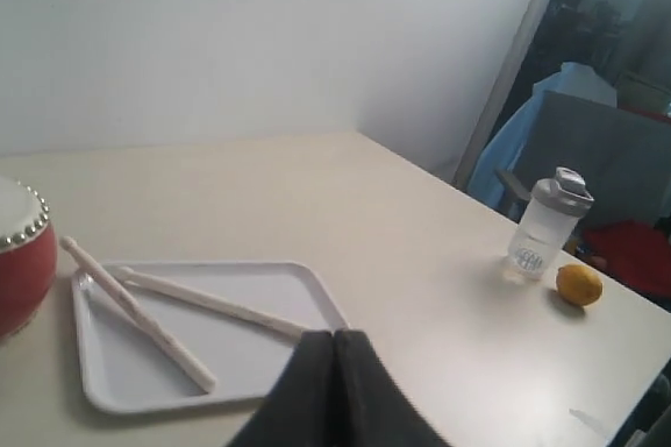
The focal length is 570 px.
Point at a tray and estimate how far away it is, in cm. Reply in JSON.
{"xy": [128, 378], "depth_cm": 46.5}
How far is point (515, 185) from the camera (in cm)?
147.4
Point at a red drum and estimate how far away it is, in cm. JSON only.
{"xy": [7, 254], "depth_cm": 41.8}
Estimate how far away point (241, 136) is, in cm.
99.2
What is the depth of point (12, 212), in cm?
44.0
